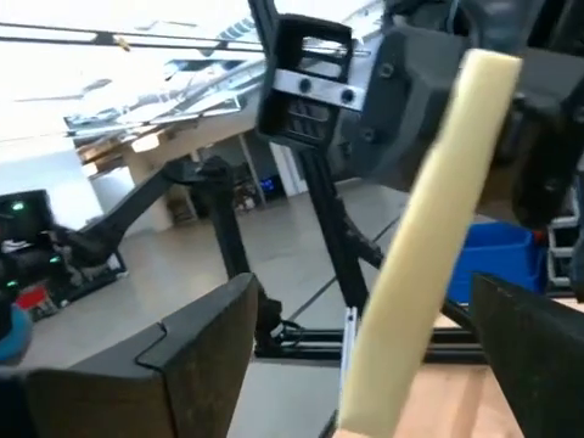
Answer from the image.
point (207, 114) camera distance	5.53 m
point (449, 358) camera distance	0.59 m
point (265, 80) camera distance	0.18 m
point (230, 371) camera distance	0.09 m
point (33, 61) camera distance	4.32 m
point (145, 112) camera distance	5.31 m
point (40, 56) depth (from camera)	4.32 m
point (230, 371)–point (449, 358) distance	0.59 m
